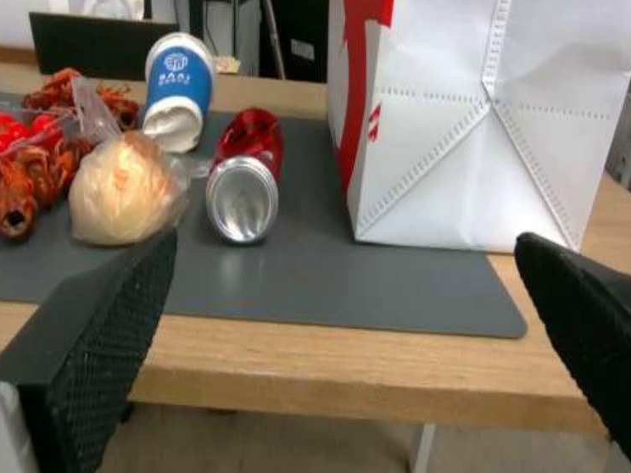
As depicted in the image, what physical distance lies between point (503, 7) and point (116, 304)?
30.5cm

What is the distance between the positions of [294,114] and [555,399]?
49.5 cm

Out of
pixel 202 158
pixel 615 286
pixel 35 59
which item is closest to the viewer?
pixel 615 286

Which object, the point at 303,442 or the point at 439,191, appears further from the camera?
the point at 303,442

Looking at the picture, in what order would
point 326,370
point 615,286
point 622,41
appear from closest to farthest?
point 615,286 < point 326,370 < point 622,41

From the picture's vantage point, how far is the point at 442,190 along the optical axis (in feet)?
1.10

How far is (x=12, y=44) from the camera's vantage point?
774mm

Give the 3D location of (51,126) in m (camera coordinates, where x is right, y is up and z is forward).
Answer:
(-0.271, 0.085, 0.415)

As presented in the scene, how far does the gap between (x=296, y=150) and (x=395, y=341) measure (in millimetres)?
295

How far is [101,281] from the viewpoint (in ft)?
0.29

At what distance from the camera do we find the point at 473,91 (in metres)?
0.31

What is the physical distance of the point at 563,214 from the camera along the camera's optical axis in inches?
13.58

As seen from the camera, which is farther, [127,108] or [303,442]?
[303,442]

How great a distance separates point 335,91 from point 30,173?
0.940 ft

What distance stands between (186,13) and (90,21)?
721mm

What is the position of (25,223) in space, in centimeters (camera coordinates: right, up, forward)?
(-21.4, 0.7, 30.0)

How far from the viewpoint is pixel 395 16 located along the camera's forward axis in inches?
11.26

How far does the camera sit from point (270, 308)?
0.27 meters

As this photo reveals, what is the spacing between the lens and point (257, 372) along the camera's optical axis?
230mm

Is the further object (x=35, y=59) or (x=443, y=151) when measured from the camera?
(x=35, y=59)

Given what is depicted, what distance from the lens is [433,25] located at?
11.51 inches

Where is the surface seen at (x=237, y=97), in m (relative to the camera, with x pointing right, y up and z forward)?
(-0.132, 0.177, 0.696)
